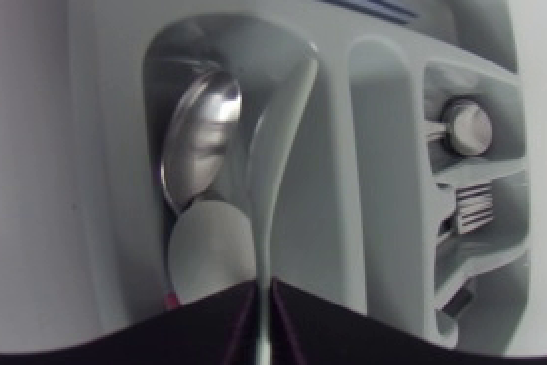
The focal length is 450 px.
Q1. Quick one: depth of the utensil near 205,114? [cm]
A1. The camera is 11.0 centimeters from the utensil near 205,114.

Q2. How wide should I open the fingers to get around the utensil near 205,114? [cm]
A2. I'd say 1.5 centimeters.

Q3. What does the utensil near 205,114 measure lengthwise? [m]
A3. It's 0.037 meters long.

